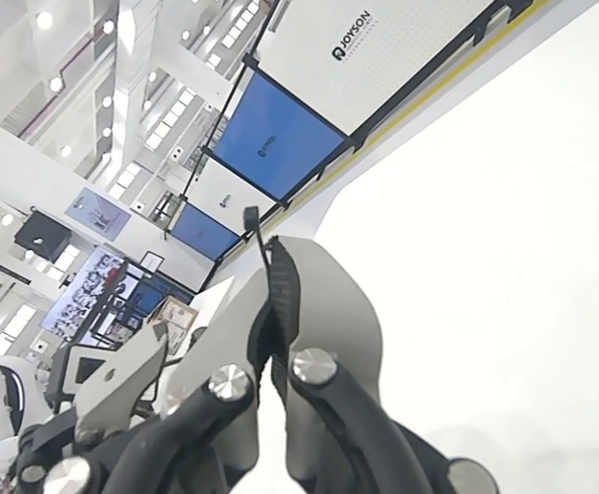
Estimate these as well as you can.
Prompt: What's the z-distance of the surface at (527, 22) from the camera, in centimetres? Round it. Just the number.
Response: 198

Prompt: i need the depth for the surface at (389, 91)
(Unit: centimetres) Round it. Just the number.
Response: 288

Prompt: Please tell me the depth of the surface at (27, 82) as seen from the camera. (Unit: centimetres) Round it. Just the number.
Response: 481

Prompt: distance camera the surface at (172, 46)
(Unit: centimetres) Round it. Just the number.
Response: 565

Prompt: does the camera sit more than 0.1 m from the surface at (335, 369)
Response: no

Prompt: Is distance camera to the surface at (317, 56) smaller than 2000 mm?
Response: no

